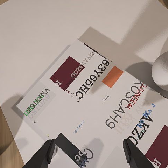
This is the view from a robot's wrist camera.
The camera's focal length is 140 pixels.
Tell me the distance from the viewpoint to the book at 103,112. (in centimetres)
16.2 cm

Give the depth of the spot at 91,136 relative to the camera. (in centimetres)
15.7 cm

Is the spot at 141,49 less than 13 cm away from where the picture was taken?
No

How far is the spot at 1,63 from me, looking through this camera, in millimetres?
223 mm

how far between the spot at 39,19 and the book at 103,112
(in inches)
7.3 in

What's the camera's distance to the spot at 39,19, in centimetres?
23.7 cm

